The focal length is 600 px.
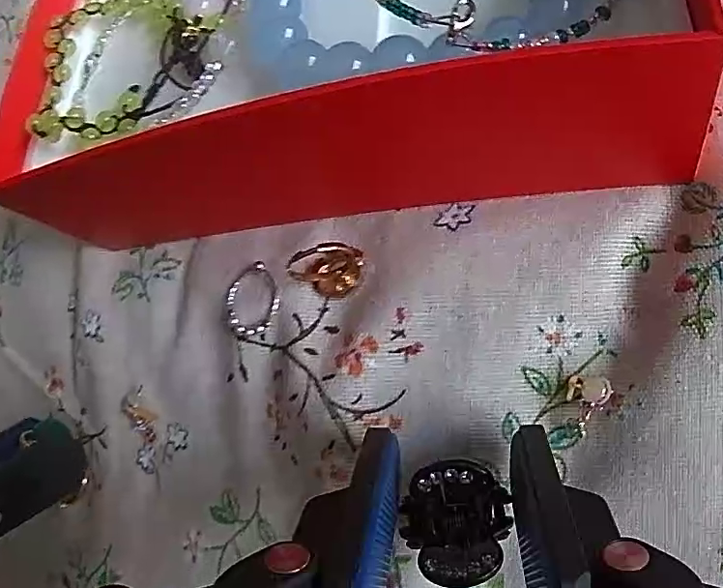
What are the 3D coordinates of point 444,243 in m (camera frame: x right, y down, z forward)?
(0.019, -0.012, 0.139)

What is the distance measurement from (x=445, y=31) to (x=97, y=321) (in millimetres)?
142

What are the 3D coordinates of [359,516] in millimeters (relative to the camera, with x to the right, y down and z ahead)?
(-1, 35, 91)

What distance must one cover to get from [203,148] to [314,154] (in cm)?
2.3

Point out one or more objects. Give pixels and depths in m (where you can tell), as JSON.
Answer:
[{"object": "red box", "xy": [357, 135], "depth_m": 0.111}, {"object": "black ring", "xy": [456, 517]}]

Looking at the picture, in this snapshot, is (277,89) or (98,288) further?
(98,288)

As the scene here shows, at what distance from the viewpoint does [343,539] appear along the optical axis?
8.5 centimetres

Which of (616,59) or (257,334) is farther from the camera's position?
(257,334)

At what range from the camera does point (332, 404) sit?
5.61 inches

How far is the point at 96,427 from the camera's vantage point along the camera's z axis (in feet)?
0.58

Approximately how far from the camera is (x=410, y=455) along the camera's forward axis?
133mm

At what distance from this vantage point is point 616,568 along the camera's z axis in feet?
0.23

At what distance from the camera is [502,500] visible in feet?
0.38

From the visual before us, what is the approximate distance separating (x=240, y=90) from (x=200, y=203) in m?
0.03

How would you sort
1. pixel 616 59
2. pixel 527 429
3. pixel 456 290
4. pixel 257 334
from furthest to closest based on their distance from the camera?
pixel 257 334
pixel 456 290
pixel 527 429
pixel 616 59

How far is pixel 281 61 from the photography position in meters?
0.13

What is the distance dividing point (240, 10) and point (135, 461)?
13.1cm

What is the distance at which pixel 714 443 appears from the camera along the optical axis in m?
0.10
